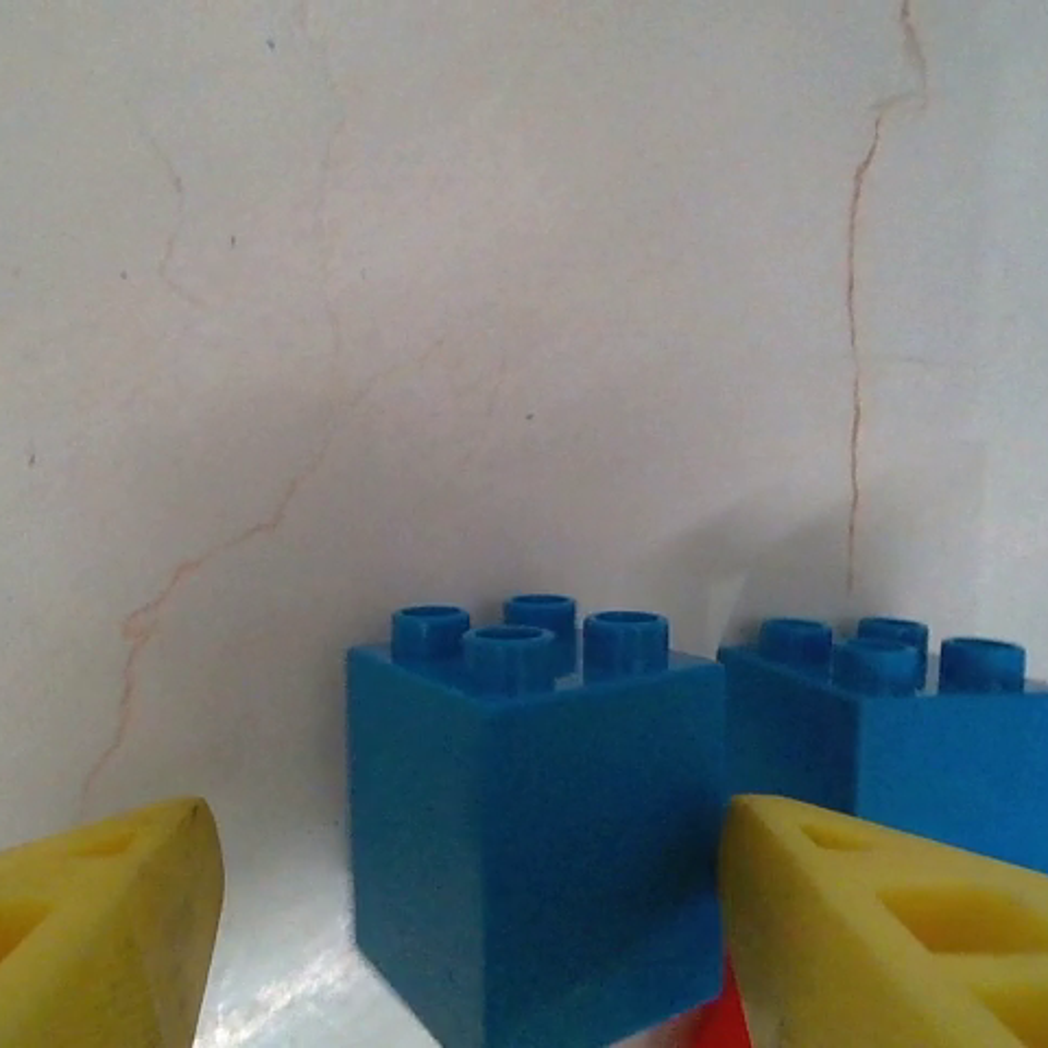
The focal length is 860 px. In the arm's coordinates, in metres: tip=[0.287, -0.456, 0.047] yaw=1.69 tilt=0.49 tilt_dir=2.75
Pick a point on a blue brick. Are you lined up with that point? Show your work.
Blue brick: pixel (536, 763)
Spot straight below the gripper: (467, 842)
Offset right in the picture ≈ 0.005 m
Offset up in the picture ≈ 0.010 m
Picture right, in the arm's axes = (cos(yaw), sin(yaw)) = (cos(1.69), sin(1.69)) = (-0.119, 0.993)
Picture up, in the arm's axes = (-sin(yaw), cos(yaw)) = (-0.993, -0.119)
Move = offset right × picture right + offset up × picture up = 0.005 × (-0.119, 0.993) + 0.010 × (-0.993, -0.119) = (-0.011, 0.004) m
Target = tip + move = (0.287, -0.456) + (-0.011, 0.004) = (0.276, -0.452) m
Distance to move = √((-0.011)² + 0.004²) = 0.012 m
Lined up (within 0.02 m)? 0.012 < 0.02, so yes
